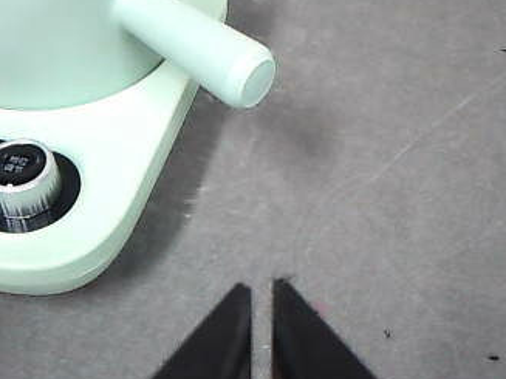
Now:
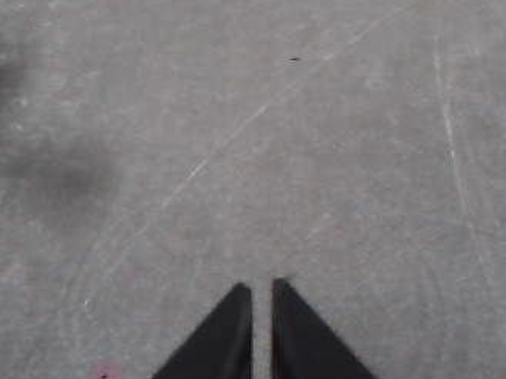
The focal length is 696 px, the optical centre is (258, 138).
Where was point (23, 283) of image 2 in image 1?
[266, 223]
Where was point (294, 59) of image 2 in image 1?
[505, 51]
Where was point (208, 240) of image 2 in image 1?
[401, 221]
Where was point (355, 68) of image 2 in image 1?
out of view
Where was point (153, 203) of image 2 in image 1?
[364, 176]
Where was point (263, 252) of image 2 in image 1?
[443, 243]
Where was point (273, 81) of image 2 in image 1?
[480, 72]
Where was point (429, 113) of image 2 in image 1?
out of view
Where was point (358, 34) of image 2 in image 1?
out of view
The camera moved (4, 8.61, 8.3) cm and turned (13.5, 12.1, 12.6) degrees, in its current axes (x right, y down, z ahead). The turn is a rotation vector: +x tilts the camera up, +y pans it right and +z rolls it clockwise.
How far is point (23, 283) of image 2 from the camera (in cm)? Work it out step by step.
In image 1: (266, 223)
Lens distortion: small
Without the rotation = (266, 223) rotated by (-13.5, -12.1, -12.6) degrees = (153, 413)
Parallax in x = 153 - 23 = 130 px
Pixels from centre = 153 - 258 = -105 px
Depth = (focal length · move right - pixels from centre · move ahead) / parallax = (696 · 4 - (-105) · 8.3) / 130 = (2784 - (-871.5)) / 130 = 3655.5 / 130 = 28.1 cm
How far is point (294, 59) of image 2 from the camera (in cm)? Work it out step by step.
In image 1: (505, 51)
Lens distortion: small
Without the rotation = (505, 51) rotated by (-13.5, -12.1, -12.6) degrees = (342, 182)
Parallax in y = 182 - 59 = 123 px
Pixels from centre = 182 - 138 = 44 px
Depth = (focal length · move down - pixels from centre · move ahead) / parallax = (696 · 8.61 - 44 · 8.3) / 123 = (5992.56 - 365.2) / 123 = 5627.36 / 123 = 45.8 cm
